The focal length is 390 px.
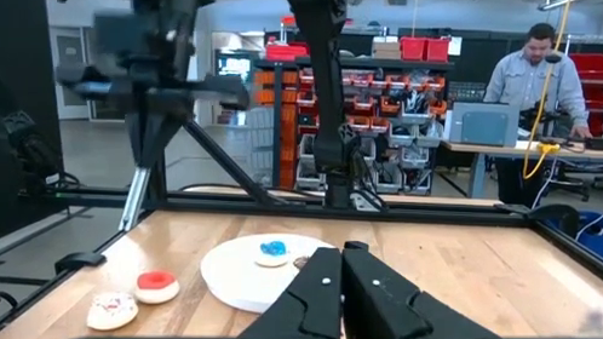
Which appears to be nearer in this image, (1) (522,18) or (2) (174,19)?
(2) (174,19)

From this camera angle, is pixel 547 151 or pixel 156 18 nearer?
pixel 156 18

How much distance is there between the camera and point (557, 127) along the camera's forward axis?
228.3cm

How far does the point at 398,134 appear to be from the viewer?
220.6 centimetres

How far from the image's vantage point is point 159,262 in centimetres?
53.3

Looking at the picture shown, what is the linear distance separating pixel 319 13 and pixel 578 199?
3691mm

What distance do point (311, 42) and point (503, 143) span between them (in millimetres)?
1748

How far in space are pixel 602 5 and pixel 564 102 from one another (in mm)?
2912

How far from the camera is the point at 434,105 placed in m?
2.158

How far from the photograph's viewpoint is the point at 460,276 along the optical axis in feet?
1.705

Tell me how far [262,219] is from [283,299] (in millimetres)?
649

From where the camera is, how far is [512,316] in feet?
1.416

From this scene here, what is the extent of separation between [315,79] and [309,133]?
1.631 meters

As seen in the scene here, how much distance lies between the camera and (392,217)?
720 millimetres

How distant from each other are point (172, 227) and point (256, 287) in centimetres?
26.6

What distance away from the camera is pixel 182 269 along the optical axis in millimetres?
516

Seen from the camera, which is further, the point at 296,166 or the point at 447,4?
the point at 447,4

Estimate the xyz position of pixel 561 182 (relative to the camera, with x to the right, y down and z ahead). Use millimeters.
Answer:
(2365, 117, 3548)

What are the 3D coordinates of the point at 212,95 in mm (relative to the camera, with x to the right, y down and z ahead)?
(-90, -75, 400)

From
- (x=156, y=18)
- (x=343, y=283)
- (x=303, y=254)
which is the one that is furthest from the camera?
(x=303, y=254)

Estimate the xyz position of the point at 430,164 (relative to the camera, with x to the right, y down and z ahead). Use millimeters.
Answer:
(725, -29, 2211)

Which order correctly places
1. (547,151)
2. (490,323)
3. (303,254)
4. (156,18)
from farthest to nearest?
(547,151) → (303,254) → (490,323) → (156,18)

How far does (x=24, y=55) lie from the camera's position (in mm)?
2409
